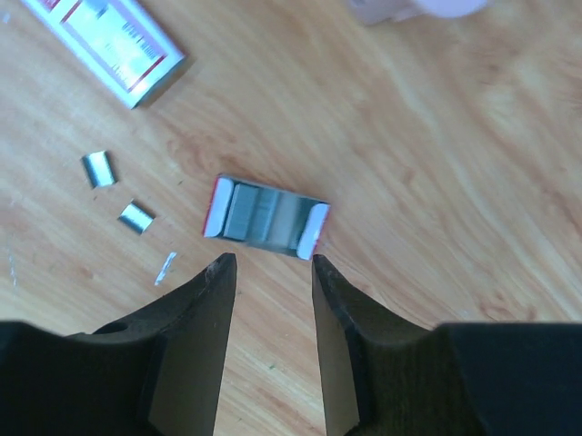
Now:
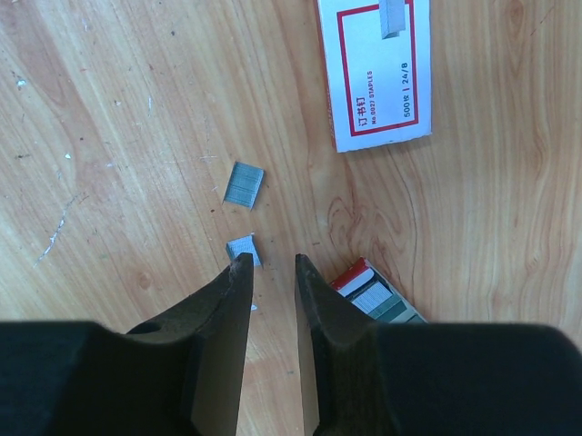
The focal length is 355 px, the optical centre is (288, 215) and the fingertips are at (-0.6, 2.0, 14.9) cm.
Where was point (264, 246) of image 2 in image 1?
[146, 204]
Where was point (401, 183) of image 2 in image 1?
[206, 104]
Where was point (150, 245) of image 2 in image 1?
[73, 245]
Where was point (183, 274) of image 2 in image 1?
[108, 254]
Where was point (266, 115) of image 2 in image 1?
[81, 114]
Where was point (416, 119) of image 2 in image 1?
[163, 53]
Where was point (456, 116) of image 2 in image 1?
[206, 34]
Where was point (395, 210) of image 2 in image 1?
[217, 126]
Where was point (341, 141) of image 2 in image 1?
[127, 101]
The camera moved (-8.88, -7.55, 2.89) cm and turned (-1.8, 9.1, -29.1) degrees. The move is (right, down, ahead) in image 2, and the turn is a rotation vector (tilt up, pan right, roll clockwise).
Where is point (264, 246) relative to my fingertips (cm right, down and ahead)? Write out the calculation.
Match in image 1: (146, 204)
Lens distortion: small
Corrected for the turn = (146, 204) rotated by (1.8, -9.1, 29.1) degrees = (106, 104)
Disparity in x = 106 - 264 = -158 px
Pixels from centre = 106 - 288 = -182 px
Depth = (focal length * move right - pixels from centre * move ahead) / disparity = (355 * (-8.88) - (-182) * 2.89) / (-158) = (-3152.4 - (-525.98)) / (-158) = -2626.42 / (-158) = 16.6 cm
Right of the camera = (x - centre x) * depth / focal length = (264 - 288) * 16.6 / 355 = -1.1 cm
Down from the camera = (y - centre y) * depth / focal length = (246 - 215) * 16.6 / 355 = 1.4 cm
From the fingertips = (right, down, depth) - fingertips = (-1.1, 1.4, 16.6) - (-0.6, 2.0, 14.9) = (-0.5, -0.6, 1.7) cm
Between the fingers? maybe
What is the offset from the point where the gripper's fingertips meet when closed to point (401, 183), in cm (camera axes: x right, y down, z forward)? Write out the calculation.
Match in image 1: (206, 104)
Lens distortion: small
Corrected for the turn = (206, 104) rotated by (1.8, -9.1, 29.1) degrees = (217, 46)
Disparity in x = 217 - 401 = -184 px
Pixels from centre = 217 - 288 = -71 px
Depth = (focal length * move right - pixels from centre * move ahead) / disparity = (355 * (-8.88) - (-71) * 2.89) / (-184) = (-3152.4 - (-205.19)) / (-184) = -2947.21 / (-184) = 16.0 cm
Right of the camera = (x - centre x) * depth / focal length = (401 - 288) * 16.0 / 355 = 5.1 cm
Down from the camera = (y - centre y) * depth / focal length = (183 - 215) * 16.0 / 355 = -1.4 cm
From the fingertips = (right, down, depth) - fingertips = (5.1, -1.4, 16.0) - (-0.6, 2.0, 14.9) = (5.7, -3.4, 1.1) cm
Between the fingers? no
